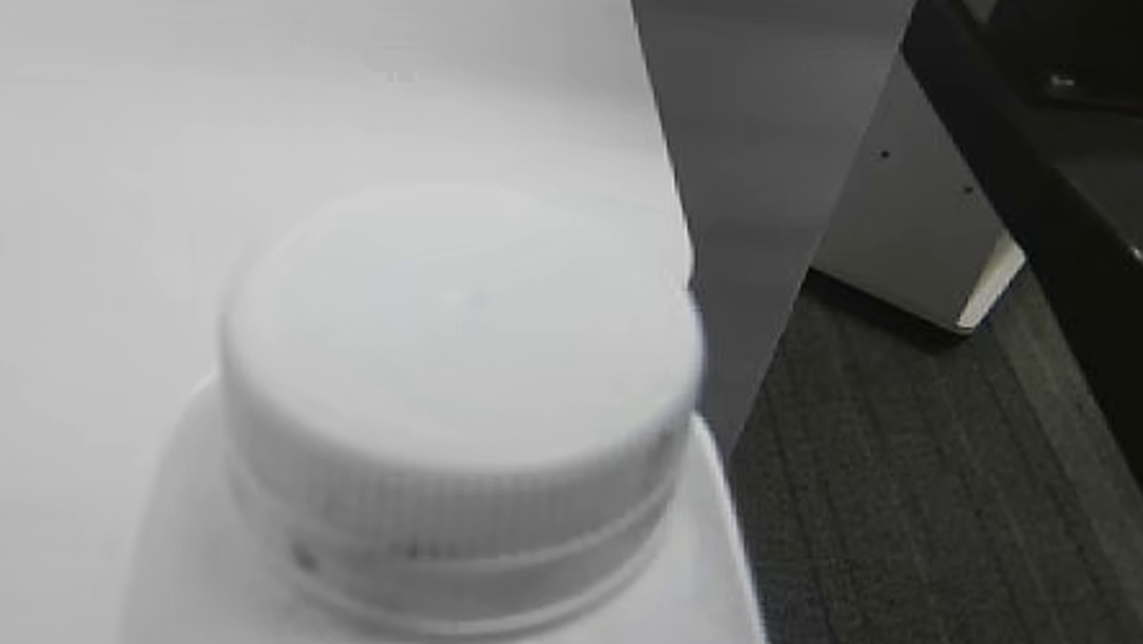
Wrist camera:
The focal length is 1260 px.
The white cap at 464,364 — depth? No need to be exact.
It's roughly 4 inches from the lens.
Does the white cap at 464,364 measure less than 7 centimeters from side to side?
Yep.
